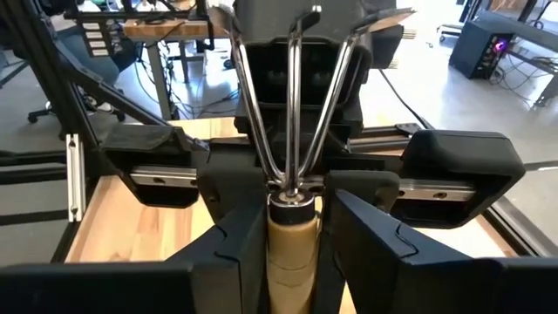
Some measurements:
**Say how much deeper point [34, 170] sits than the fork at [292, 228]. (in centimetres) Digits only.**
46.5

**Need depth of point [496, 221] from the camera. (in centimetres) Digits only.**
50.9

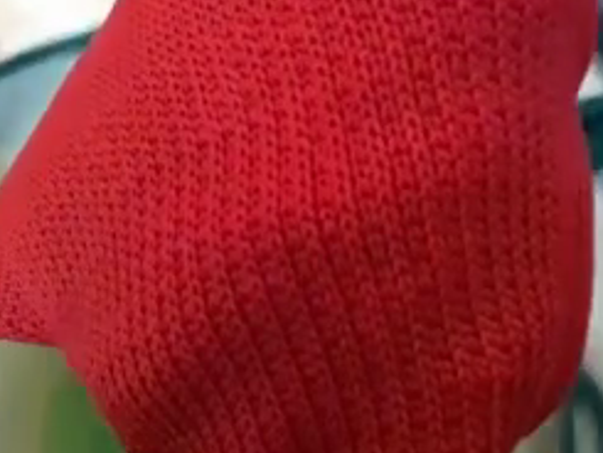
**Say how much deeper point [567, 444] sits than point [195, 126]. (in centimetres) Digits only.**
18.6

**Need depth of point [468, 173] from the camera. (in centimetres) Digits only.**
7.2

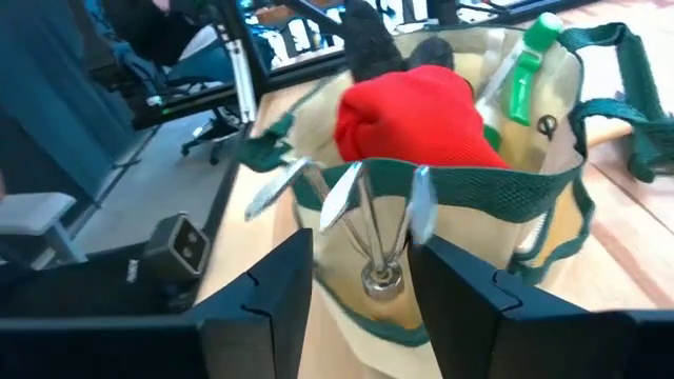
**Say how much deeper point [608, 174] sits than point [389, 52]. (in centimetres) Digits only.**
7.4

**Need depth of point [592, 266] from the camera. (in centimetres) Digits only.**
22.9

